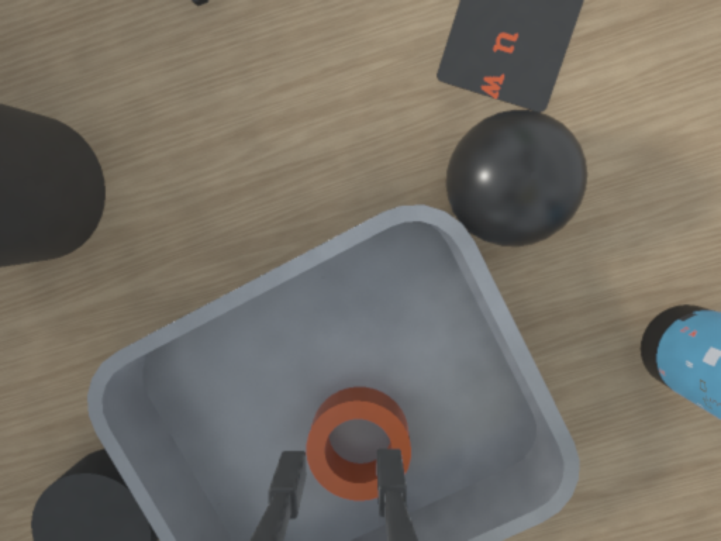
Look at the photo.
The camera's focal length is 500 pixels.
Can you tell how much farther the camera is from point <226, 217> than from the ball seen at <516, 178>? In cm, please. Reply in plain English.
=> The depth gap between the ball seen at <516, 178> and the farther point <226, 217> is 6.2 cm.
Distance of the card seen at <509, 48> from the lens? In cm, please. Reply in plain English.
=> The camera is separated from the card seen at <509, 48> by 23.1 cm.
What distance is the cap seen at <90, 506> from the camera at? In cm, please. Reply in plain English.
=> The cap seen at <90, 506> lies at roughly 23.9 cm from the camera.
In this picture, how far from the camera is the tray seen at <324, 341>? In cm, please. Reply in plain English.
=> The range from the camera to the tray seen at <324, 341> is 24.9 cm.
Estimate depth: point <689, 234>. In cm, please. Reply in plain English.
=> By my estimate, point <689, 234> is 23.9 cm from the camera.
In this photo, does point <630, 388> lie less than 15 cm from the point the shot was taken from?
=> No.
Distance between the cap seen at <90, 506> and point <494, 90> please
In cm, please. Reply in plain English.
=> The estimated distance from point <494, 90> to the cap seen at <90, 506> is 27.5 cm.
